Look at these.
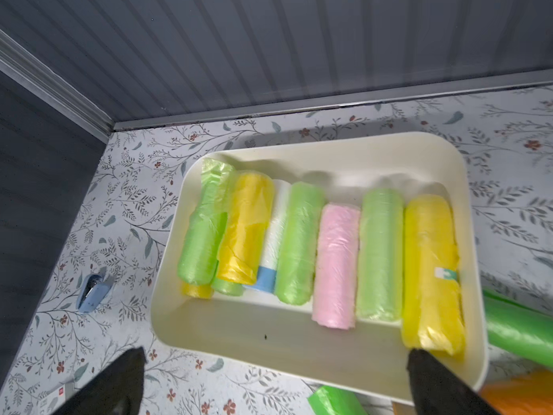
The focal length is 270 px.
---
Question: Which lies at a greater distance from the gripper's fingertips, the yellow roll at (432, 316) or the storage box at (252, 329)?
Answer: The storage box.

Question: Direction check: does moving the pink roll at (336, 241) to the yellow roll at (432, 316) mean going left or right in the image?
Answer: Right.

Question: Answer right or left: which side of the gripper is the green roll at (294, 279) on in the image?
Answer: Right.

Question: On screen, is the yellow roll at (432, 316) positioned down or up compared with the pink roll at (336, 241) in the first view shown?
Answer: Down.

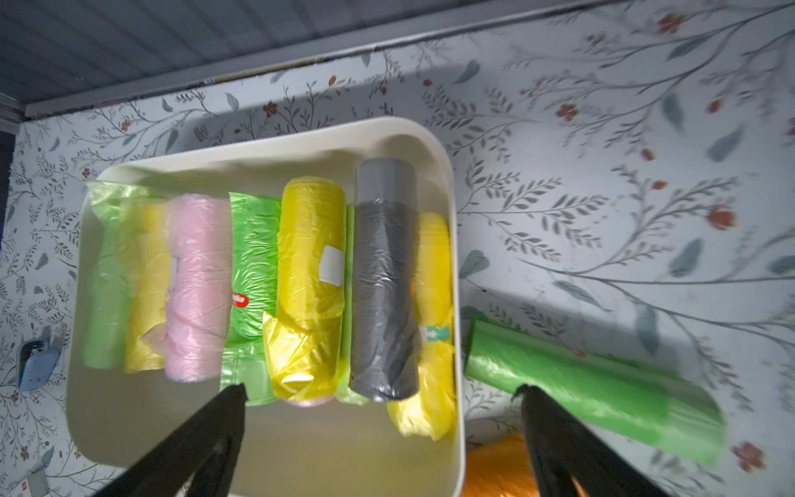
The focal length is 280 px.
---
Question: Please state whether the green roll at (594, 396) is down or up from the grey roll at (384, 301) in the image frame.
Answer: Down.

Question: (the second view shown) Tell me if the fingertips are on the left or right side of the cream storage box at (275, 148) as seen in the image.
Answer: Right.

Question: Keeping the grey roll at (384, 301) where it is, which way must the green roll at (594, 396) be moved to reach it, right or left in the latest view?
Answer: Left.

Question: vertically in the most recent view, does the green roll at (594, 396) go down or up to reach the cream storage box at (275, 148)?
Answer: Up.

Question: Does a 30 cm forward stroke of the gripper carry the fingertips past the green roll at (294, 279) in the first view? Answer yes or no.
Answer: Yes.

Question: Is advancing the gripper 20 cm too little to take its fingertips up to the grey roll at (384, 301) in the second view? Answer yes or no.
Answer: No.

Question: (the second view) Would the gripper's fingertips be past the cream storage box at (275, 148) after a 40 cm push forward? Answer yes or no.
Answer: Yes.

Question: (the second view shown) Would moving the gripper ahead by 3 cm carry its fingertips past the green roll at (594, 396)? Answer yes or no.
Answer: No.

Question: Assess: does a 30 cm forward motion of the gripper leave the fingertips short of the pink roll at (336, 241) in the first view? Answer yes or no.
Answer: No.

